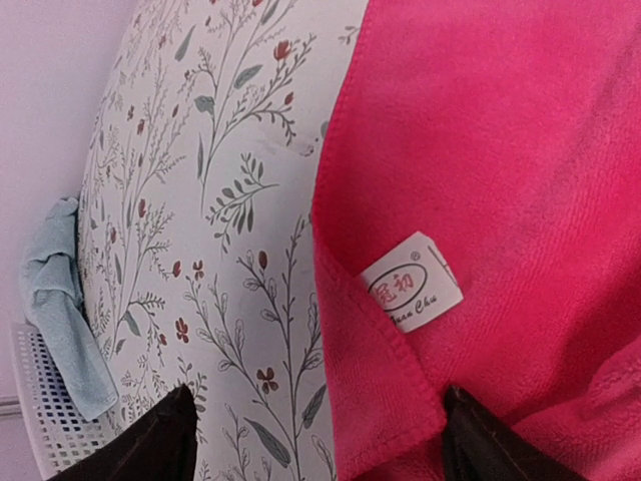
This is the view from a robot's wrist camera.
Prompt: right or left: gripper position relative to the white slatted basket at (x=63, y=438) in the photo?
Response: right

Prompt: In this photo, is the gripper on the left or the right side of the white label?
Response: left

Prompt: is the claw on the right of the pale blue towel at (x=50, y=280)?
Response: Yep

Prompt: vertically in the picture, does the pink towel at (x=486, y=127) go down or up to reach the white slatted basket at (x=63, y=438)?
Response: down

